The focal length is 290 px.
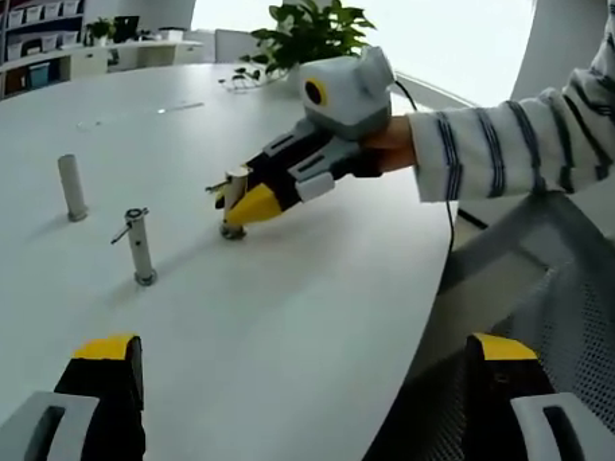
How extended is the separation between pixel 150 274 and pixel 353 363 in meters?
0.165

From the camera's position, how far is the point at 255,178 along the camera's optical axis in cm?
25.7

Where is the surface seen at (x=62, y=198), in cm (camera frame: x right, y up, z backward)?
(-27.6, 3.2, -23.2)

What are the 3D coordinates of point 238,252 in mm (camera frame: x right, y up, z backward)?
(-61, -20, -251)

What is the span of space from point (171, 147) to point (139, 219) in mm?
264

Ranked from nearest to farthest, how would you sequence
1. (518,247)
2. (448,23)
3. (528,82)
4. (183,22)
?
1. (518,247)
2. (528,82)
3. (448,23)
4. (183,22)

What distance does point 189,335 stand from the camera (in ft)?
0.574

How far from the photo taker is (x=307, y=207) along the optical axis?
334mm

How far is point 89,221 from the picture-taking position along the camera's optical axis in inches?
8.77

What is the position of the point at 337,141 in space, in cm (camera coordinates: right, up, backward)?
(2.7, 7.9, -24.5)

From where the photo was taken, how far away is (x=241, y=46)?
4.684 feet

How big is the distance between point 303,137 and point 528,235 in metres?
0.263

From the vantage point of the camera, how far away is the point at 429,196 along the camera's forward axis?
28.5 cm

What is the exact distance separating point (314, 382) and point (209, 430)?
7.6 centimetres

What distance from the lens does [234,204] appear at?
0.240m

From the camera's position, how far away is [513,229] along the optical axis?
0.865ft

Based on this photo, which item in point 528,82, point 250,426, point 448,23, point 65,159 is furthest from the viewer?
point 448,23

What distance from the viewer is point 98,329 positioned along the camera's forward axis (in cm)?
15.1

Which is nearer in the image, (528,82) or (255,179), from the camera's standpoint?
(255,179)

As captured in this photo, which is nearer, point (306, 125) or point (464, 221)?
point (306, 125)

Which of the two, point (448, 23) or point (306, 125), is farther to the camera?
point (448, 23)

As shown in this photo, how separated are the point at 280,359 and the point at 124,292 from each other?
127 mm

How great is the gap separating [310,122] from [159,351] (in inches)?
9.57
